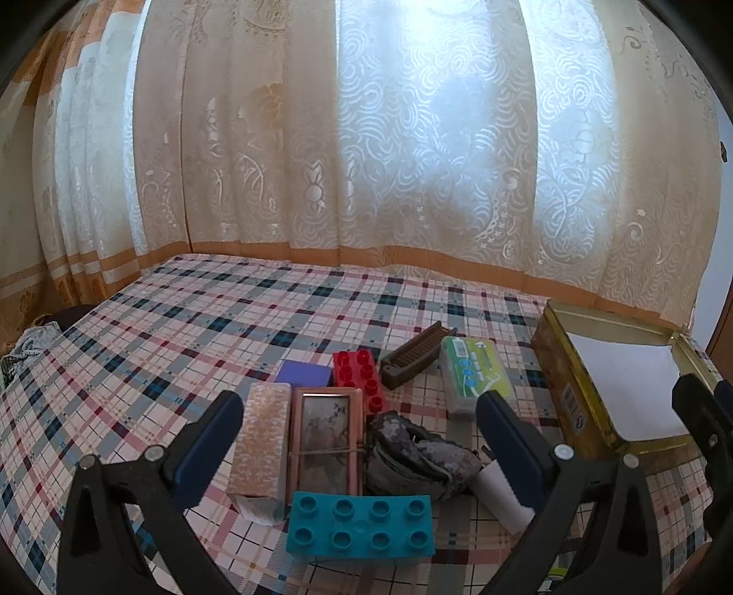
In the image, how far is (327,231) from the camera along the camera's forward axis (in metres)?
0.40

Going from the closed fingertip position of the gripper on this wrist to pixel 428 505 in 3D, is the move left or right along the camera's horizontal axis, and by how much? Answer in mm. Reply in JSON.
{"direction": "right", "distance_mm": 31}

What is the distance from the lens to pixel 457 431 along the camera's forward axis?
0.18 metres

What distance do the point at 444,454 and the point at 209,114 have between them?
53.0cm

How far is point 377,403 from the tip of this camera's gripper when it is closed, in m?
0.06

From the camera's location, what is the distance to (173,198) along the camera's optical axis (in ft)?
1.36

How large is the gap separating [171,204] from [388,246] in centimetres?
41.8

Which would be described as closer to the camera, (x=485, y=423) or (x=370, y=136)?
(x=485, y=423)

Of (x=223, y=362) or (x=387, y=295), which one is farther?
(x=387, y=295)

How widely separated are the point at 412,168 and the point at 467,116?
111 mm

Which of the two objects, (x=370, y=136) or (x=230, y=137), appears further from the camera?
(x=230, y=137)

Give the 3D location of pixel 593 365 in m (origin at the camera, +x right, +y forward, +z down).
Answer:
(0.258, 0.223, 0.057)

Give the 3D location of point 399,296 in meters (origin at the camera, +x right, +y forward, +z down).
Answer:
(0.053, 0.354, -0.021)

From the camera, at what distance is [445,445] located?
0.14 metres

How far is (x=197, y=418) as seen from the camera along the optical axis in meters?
0.18

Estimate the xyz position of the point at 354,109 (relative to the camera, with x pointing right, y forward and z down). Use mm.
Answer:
(-4, 283, -255)

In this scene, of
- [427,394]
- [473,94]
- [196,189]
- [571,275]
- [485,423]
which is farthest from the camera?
[196,189]

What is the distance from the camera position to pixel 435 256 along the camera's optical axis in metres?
0.40

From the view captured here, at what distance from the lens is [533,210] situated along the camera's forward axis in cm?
31.1

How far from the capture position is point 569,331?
0.27 m

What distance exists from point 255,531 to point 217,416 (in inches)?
3.63

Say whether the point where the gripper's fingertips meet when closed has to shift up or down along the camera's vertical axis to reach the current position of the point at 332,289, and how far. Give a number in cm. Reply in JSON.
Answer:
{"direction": "up", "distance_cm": 6.5}

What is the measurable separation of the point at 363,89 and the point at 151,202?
0.44m

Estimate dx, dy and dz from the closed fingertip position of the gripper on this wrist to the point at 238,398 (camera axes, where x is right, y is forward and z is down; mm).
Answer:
(-46, -32, -1)

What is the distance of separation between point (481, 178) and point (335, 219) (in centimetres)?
21.1

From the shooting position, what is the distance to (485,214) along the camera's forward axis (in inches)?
13.06

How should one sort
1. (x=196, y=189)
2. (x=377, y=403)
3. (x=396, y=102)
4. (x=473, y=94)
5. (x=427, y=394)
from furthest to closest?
(x=196, y=189) → (x=396, y=102) → (x=473, y=94) → (x=427, y=394) → (x=377, y=403)
